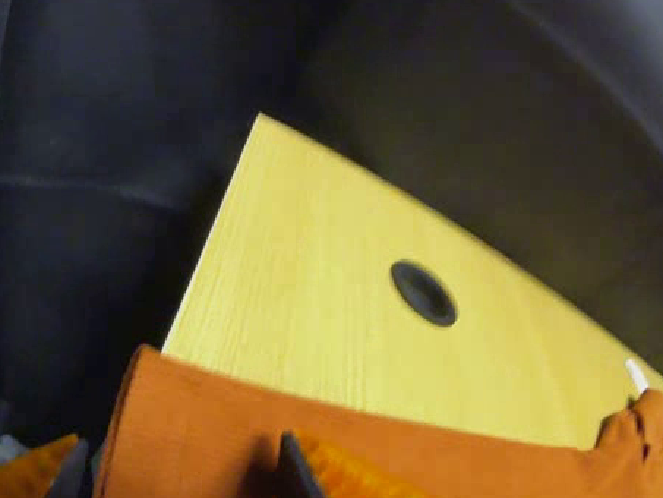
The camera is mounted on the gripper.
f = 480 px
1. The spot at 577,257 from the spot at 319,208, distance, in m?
Around 0.290 metres, point to point.
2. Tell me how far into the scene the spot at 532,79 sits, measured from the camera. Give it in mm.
About 306 millimetres.
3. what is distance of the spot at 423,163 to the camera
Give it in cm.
About 37.4 centimetres from the camera.
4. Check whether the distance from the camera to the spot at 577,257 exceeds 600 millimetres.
no
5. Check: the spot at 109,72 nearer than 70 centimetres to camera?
yes
